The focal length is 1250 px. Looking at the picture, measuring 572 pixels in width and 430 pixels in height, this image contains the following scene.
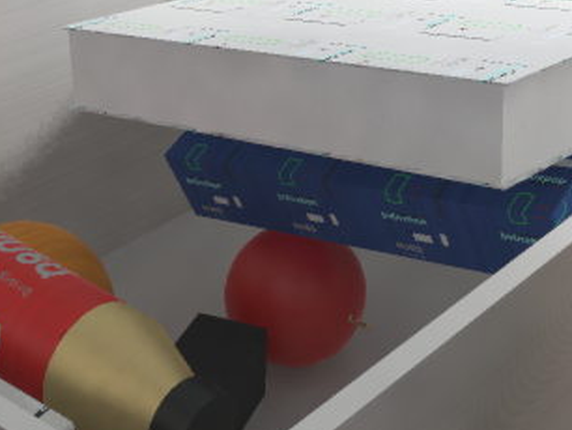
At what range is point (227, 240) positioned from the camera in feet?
2.156

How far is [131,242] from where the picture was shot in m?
0.652

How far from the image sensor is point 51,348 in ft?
1.335

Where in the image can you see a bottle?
(64, 344)

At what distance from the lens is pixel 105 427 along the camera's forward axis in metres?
0.402

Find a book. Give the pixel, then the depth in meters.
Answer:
(387, 71), 0.417 meters

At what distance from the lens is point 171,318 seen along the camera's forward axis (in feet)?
1.934

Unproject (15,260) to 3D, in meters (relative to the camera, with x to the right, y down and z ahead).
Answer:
(-0.095, 0.016, 0.435)

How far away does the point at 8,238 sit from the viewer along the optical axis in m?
0.451

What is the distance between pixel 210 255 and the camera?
0.643 meters

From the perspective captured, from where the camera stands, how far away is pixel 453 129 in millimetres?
407
